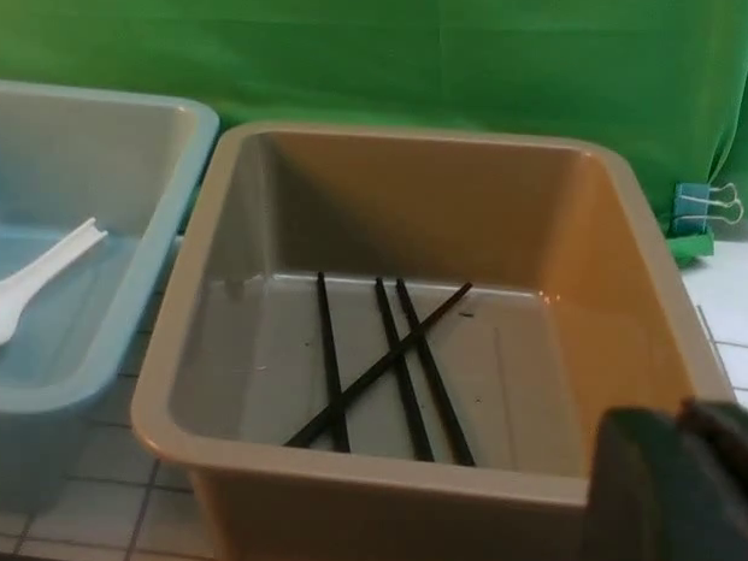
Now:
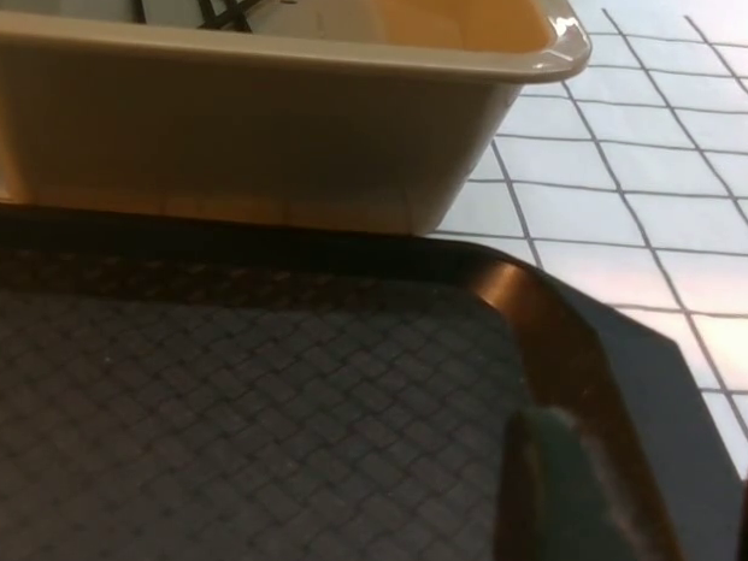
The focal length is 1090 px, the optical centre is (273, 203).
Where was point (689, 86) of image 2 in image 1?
out of view
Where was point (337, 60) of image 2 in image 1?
[515, 498]
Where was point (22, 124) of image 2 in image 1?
[232, 521]
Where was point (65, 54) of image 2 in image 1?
[273, 479]
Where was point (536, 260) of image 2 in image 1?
out of view
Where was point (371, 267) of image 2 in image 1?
out of view
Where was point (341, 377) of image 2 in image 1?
out of view
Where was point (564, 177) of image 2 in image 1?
hidden
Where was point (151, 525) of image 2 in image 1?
out of view
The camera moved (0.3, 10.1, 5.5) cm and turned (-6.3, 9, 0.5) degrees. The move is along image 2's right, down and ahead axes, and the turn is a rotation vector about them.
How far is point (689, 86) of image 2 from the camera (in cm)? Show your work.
Match in image 1: out of view, so can't triangulate
Depth by eye ≈ 55.3 cm
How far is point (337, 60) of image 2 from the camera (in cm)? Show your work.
Match in image 1: (515, 498)
Lens distortion: small
Without the rotation = (515, 498) rotated by (6.3, -9, -0.5) degrees = (338, 366)
Parallax in y = 366 - 60 = 306 px
Pixels from centre = 366 - 203 = 163 px
Depth = (focal length * move down - pixels from centre * move ahead) / parallax = (1090 * 10.1 - 163 * 5.5) / 306 = (11009 - 896.5) / 306 = 10112.5 / 306 = 33.0 cm
